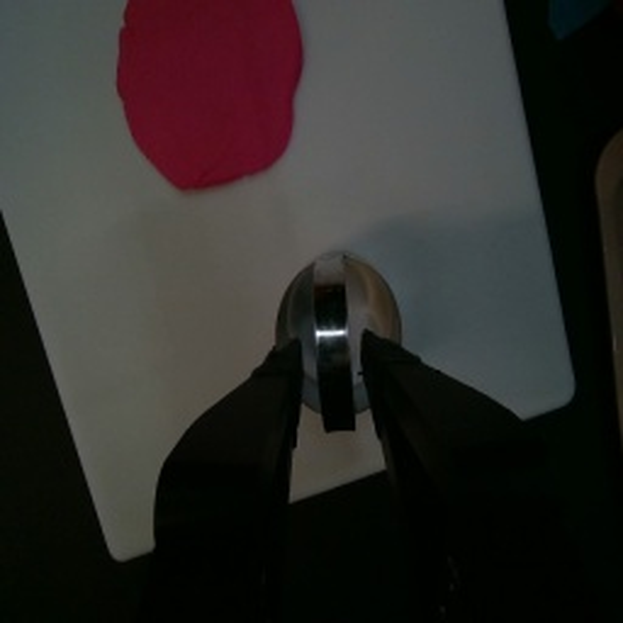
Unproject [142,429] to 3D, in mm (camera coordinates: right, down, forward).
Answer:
(-90, 47, 202)

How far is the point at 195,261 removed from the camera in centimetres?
19.1

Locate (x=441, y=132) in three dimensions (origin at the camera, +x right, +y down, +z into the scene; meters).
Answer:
(0.062, -0.064, 0.179)

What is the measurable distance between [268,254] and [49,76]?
0.126 meters

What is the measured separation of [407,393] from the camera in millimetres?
97

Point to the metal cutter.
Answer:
(324, 305)

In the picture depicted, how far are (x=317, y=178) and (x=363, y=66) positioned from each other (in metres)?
0.044

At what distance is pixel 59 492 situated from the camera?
20.9 cm

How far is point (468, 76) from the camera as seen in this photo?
0.176 metres

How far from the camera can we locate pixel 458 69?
17.6 centimetres

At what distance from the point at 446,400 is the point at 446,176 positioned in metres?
0.115

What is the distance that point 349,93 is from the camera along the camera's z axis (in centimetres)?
17.9

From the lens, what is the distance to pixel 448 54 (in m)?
0.176

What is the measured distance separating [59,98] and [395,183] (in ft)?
0.551

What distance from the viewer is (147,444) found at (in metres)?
0.203
